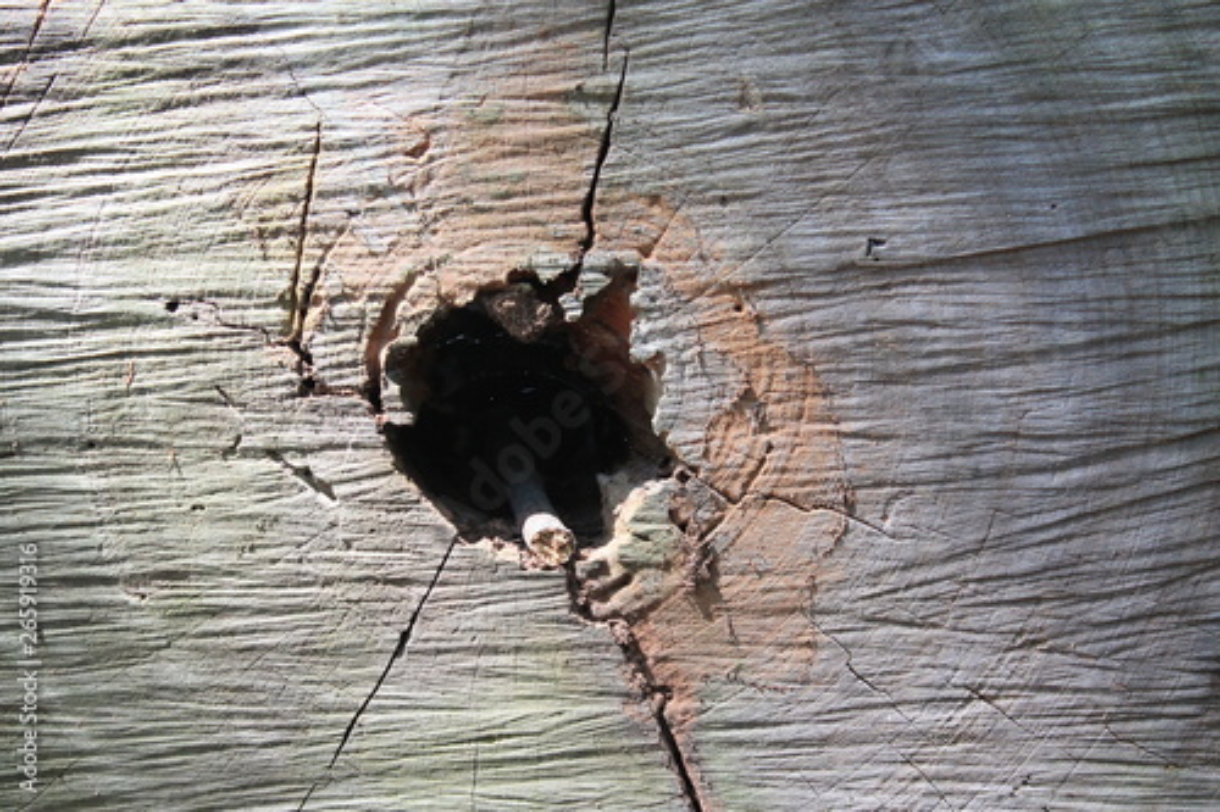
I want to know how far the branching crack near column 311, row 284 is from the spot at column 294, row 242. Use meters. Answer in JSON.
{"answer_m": 0.008}
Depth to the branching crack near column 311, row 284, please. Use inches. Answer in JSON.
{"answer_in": 11.8}
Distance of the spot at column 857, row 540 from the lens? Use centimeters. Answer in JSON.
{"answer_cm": 30.1}
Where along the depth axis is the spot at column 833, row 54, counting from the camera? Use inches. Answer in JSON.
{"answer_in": 11.6}
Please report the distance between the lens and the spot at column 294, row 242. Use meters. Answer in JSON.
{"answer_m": 0.299}
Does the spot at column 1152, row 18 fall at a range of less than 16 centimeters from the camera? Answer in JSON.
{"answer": false}
